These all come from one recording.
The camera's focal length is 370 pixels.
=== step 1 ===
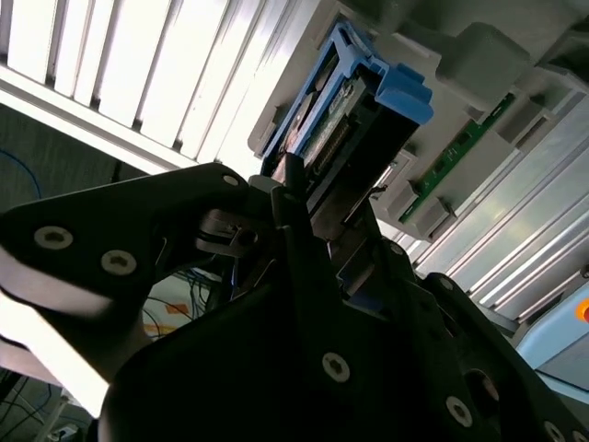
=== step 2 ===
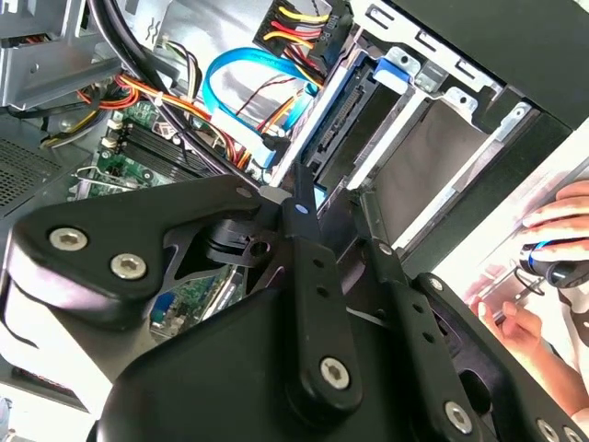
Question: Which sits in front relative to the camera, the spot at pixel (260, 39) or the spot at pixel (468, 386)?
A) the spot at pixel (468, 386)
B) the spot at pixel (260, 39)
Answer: A

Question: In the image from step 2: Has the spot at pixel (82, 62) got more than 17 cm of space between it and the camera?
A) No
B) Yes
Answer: B

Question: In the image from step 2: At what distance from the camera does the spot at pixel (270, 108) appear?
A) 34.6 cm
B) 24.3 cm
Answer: A

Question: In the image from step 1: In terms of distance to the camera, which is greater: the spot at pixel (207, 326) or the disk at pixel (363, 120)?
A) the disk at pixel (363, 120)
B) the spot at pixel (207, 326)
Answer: A

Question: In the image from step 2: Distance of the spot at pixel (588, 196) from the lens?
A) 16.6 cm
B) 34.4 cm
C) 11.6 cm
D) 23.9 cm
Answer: B

